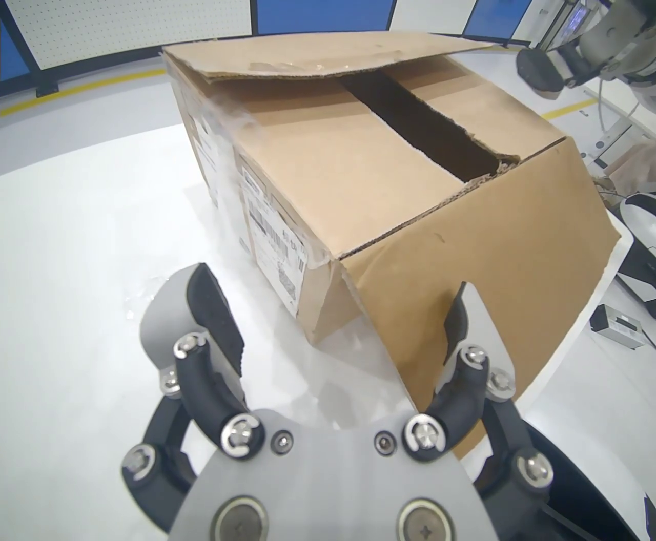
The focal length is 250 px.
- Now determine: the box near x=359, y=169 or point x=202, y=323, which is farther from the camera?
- The box near x=359, y=169.
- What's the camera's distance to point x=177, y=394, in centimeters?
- About 7.7 centimeters.
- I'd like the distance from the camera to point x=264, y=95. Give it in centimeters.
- About 16.5 centimeters.
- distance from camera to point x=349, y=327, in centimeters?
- About 25.6 centimeters.
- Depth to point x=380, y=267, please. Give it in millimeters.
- About 115 millimeters.
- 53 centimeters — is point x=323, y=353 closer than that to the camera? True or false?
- True.
